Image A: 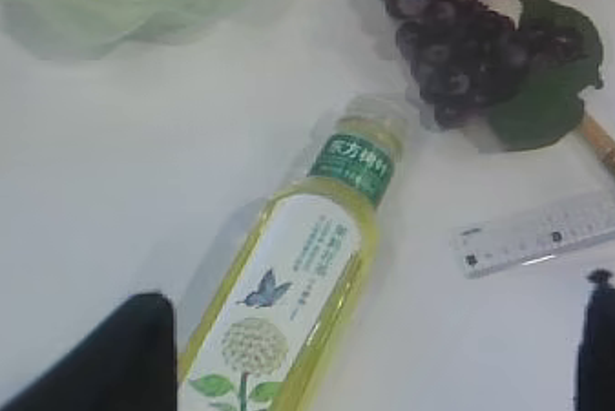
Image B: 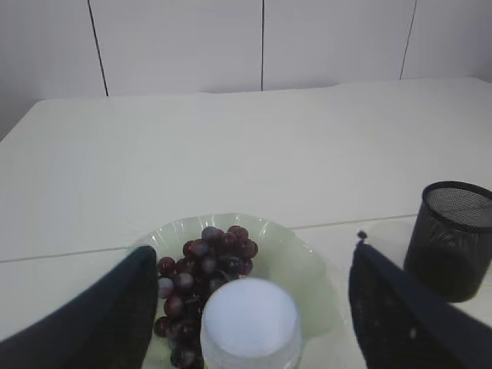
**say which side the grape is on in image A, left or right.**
right

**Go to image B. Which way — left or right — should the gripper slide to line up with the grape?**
left

